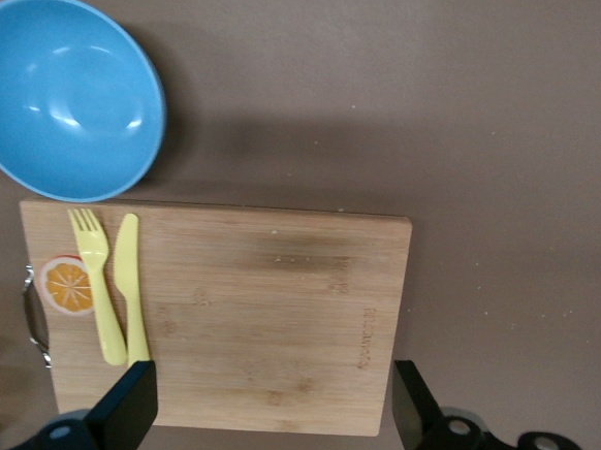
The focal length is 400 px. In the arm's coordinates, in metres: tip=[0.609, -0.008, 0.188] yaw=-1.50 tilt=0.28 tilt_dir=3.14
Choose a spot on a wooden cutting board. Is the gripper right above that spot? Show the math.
Wooden cutting board: pixel (271, 306)
Where the gripper would land: (291, 215)
Error right in the image ≈ -0.021 m
Error up in the image ≈ -0.086 m
Image right, in the arm's axes = (cos(yaw), sin(yaw)) = (cos(-1.50), sin(-1.50)) = (0.071, -0.997)
Image up, in the arm's axes = (-sin(yaw), cos(yaw)) = (0.997, 0.071)
Move = error right * image right + error up * image up = -0.021 * (0.071, -0.997) + (-0.086) * (0.997, 0.071) = (-0.087, 0.015) m
New position = tip + move = (0.609, -0.008) + (-0.087, 0.015) = (0.522, 0.007) m
Length of the move = sqrt((-0.087)^2 + 0.015^2) = 0.088 m
Lined up (within 0.02 m)? 0.088 >= 0.02, so no
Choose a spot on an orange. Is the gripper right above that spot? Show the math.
Orange: pixel (64, 285)
Where the gripper would land: (291, 215)
Error right in the image ≈ -0.203 m
Error up in the image ≈ -0.061 m
Image right, in the arm's axes = (cos(yaw), sin(yaw)) = (cos(-1.50), sin(-1.50)) = (0.071, -0.997)
Image up, in the arm's axes = (-sin(yaw), cos(yaw)) = (0.997, 0.071)
Move = error right * image right + error up * image up = -0.203 * (0.071, -0.997) + (-0.061) * (0.997, 0.071) = (-0.075, 0.198) m
New position = tip + move = (0.609, -0.008) + (-0.075, 0.198) = (0.534, 0.190) m
Length of the move = sqrt((-0.075)^2 + 0.198^2) = 0.212 m
Lined up (within 0.02 m)? 0.212 >= 0.02, so no
